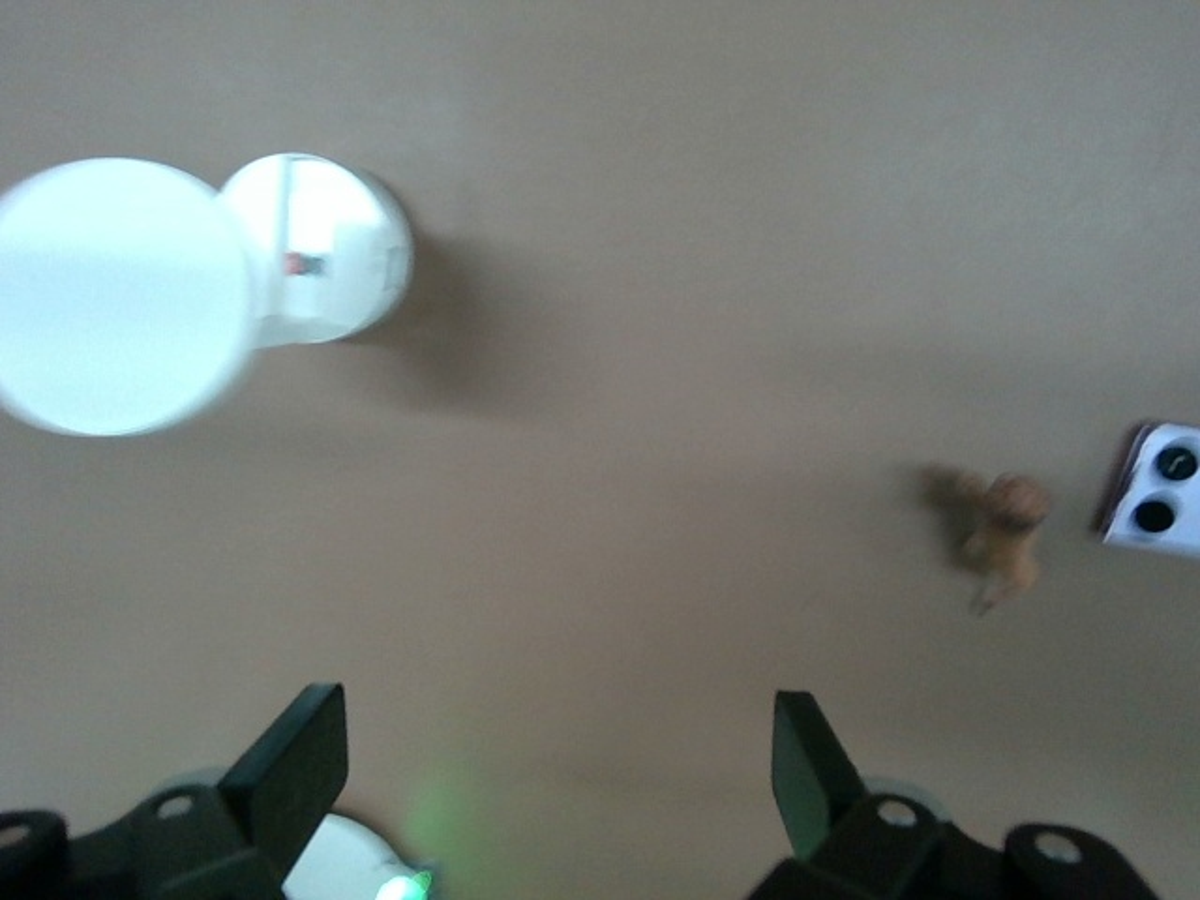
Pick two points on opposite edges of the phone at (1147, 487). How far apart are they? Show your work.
Actual span ~ 9.4 cm
Endpoints: (1147, 422), (1147, 550)
Span in the image = 550 - 422 = 128 px
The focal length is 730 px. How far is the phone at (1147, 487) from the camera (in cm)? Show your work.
Depth = focal length * actual span / span in the image = 730 * 9.4 / 128 = 53.6 cm
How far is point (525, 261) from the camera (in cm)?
49.0
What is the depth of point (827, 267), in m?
0.48
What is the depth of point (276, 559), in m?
0.57
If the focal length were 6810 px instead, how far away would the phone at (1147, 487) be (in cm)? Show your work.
Depth = focal length * actual span / span in the image = 6810 * 9.4 / 128 = 500.1 cm
